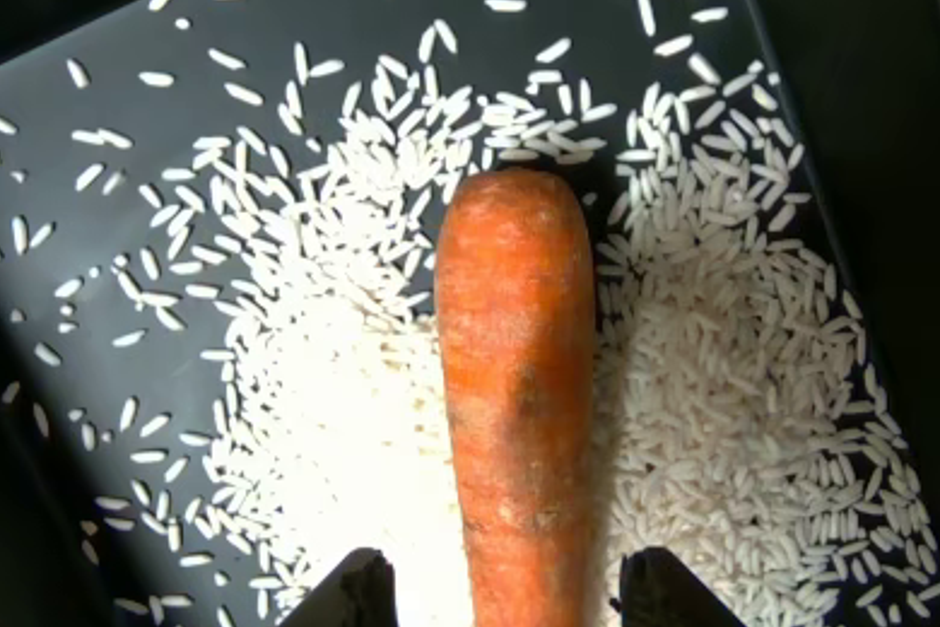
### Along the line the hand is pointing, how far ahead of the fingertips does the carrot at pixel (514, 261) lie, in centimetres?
4.3 centimetres

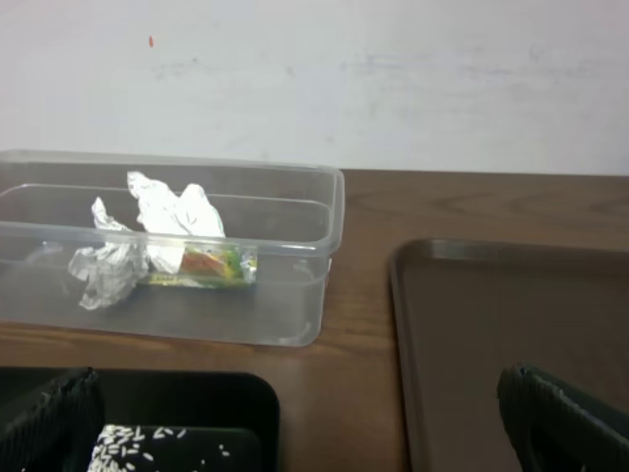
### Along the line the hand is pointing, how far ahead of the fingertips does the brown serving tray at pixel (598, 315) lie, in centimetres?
22.3 centimetres

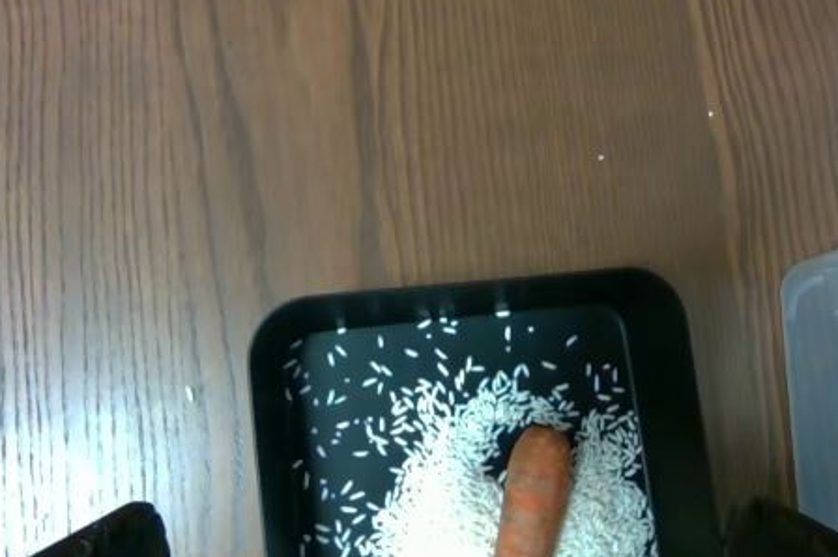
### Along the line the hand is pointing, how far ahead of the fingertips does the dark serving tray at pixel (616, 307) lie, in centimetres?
20.1 centimetres

